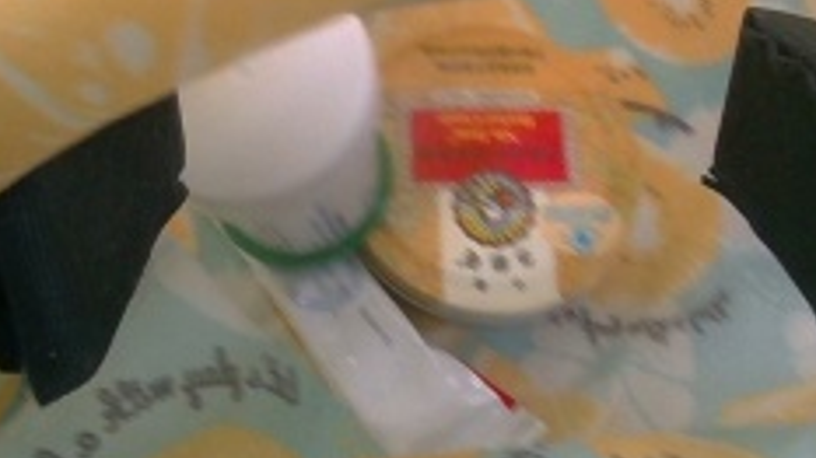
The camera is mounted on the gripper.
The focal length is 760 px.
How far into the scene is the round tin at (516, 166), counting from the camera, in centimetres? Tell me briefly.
In camera coordinates, the round tin at (516, 166) has a depth of 17.7 cm.
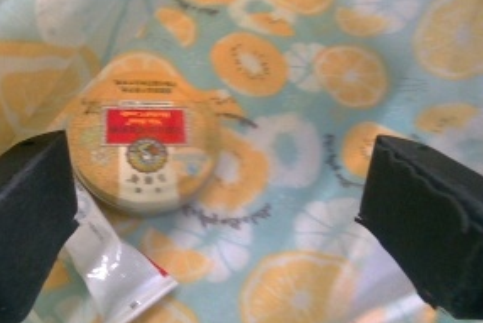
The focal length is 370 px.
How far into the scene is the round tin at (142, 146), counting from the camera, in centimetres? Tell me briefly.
In camera coordinates, the round tin at (142, 146) has a depth of 16.7 cm.
